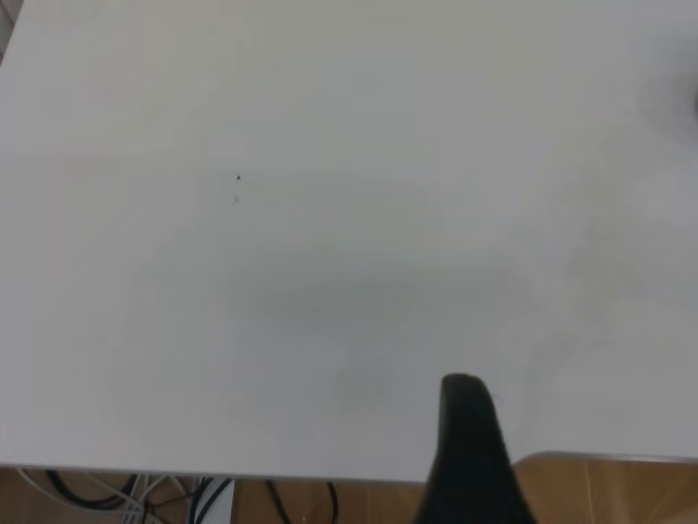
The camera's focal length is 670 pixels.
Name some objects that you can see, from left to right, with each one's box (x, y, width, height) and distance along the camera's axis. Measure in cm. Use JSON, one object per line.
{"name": "black cable", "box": [46, 471, 91, 40], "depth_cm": 127.4}
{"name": "black cable", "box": [265, 480, 27, 44], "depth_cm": 131.2}

